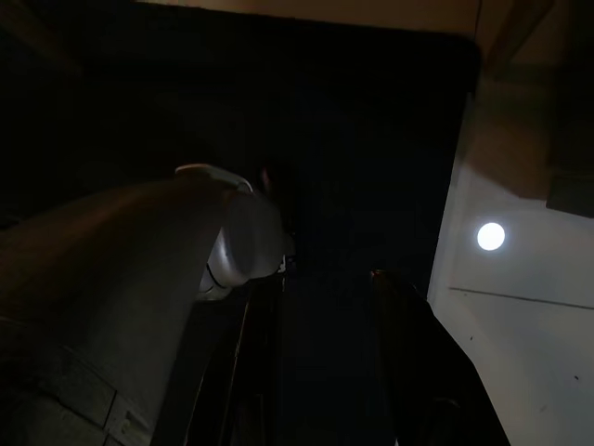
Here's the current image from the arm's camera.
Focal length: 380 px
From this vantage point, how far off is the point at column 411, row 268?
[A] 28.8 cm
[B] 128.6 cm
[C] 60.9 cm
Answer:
[C]
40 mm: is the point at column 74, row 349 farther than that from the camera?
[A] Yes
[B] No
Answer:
[A]
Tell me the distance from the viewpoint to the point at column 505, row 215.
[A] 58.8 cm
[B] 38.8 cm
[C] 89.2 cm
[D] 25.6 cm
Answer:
[A]
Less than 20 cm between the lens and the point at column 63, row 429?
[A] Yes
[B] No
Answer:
[A]
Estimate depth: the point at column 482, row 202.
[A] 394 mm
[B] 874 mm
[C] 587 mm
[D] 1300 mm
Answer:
[C]
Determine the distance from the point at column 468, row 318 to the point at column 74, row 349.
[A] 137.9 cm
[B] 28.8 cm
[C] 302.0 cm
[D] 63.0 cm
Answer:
[D]
